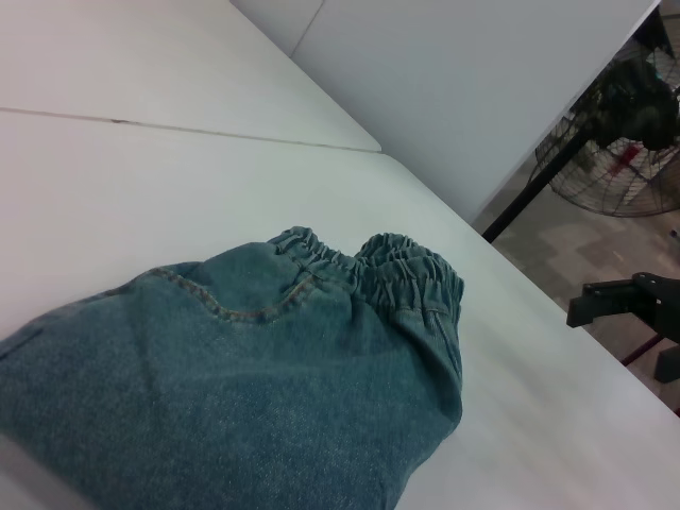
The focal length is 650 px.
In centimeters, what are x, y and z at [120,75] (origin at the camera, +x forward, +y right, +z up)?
(56.7, -18.4, 15.8)

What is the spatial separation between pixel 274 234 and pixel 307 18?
60.0 cm

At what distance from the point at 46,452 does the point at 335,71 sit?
0.830 m

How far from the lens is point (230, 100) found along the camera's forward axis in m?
0.685

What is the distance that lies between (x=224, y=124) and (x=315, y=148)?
0.133 metres

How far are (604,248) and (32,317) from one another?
161.57 inches

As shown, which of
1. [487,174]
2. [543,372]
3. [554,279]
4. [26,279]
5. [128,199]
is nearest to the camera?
[26,279]

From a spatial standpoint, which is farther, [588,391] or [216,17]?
[216,17]

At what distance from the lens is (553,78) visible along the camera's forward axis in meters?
0.844

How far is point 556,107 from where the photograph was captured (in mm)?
849

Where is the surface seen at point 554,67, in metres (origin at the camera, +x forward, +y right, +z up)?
(0.841, 0.285, 0.245)

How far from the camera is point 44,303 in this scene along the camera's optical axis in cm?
31.4

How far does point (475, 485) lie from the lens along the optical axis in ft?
1.332

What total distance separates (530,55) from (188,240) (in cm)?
60.6

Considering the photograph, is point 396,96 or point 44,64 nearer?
point 44,64

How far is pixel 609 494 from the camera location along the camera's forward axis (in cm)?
50.1

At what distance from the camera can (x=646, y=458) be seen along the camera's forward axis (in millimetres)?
595

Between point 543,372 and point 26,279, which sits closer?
point 26,279

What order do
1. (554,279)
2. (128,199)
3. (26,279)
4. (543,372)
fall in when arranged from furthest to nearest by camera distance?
(554,279), (543,372), (128,199), (26,279)

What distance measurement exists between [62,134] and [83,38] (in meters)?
0.187

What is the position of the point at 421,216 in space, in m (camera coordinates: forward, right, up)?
(0.766, 0.105, 0.049)

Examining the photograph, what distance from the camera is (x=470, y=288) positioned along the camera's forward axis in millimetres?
671

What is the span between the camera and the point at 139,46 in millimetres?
649
